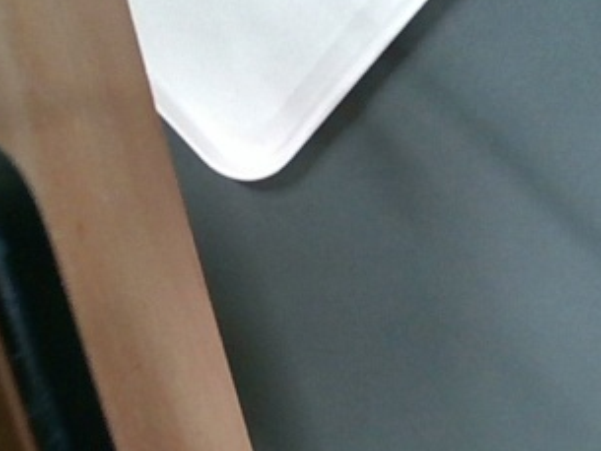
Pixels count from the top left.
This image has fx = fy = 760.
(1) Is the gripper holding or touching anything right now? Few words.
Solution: Nothing visibly held
(2) How far is the point at column 69, row 10 away from the point @ column 54, row 383?
Solution: distance from the point at column 69, row 10 to the point @ column 54, row 383 is roughly 112 millimetres
(3) Please verify whether the lens is less than 590 millimetres from the point at column 586, row 83. True or false?
Solution: True.
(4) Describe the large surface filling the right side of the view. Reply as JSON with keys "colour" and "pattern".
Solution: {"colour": "grey", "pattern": "plain"}
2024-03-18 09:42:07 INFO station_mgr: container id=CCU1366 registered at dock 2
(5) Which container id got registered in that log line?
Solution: The registered container id is CCU1366.
(6) Who's closer to the camera, the point at column 14, row 91 or the point @ column 54, row 383?
Solution: Of the point @ column 54, row 383 and the point at column 14, row 91, the one nearer the lens is the point @ column 54, row 383.
(7) Assess if the point at column 570, row 178 is at a larger distance from the camera than the point at column 154, row 4. True or false?
Solution: False.
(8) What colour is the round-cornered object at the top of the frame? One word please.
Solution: White
